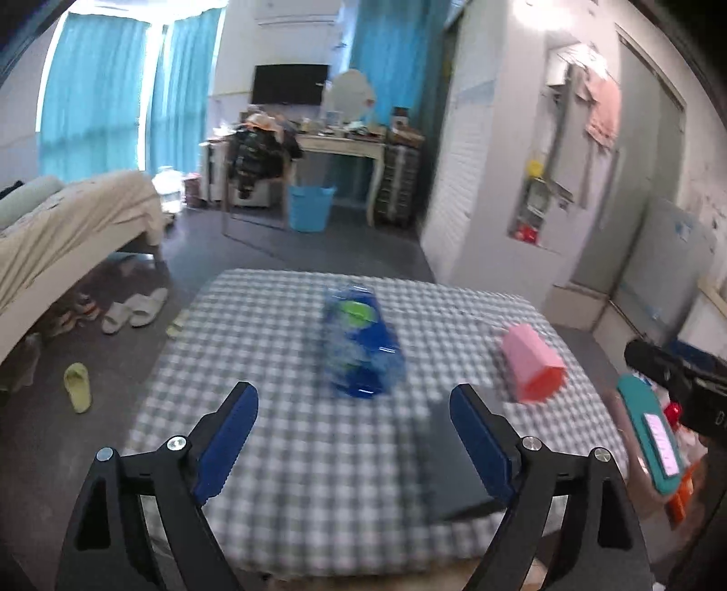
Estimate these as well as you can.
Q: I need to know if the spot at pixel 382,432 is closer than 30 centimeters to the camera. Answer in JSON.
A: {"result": true}
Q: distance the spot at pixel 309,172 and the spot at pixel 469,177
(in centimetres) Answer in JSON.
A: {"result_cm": 171.8}
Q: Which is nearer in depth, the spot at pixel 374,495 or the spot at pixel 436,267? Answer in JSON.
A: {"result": "spot at pixel 374,495"}
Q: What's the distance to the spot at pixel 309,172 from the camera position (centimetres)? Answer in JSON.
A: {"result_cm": 238.6}
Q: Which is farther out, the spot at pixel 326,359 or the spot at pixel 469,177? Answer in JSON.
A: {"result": "spot at pixel 469,177"}
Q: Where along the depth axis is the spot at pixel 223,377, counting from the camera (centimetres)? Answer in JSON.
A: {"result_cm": 25.3}
